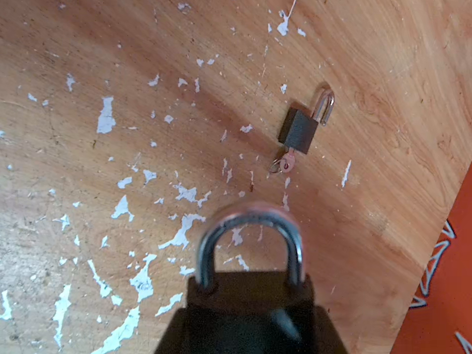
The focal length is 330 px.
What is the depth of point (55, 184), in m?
0.18
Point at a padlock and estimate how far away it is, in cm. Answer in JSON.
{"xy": [250, 313], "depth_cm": 8.1}
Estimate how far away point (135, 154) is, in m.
0.20
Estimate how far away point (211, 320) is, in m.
0.08
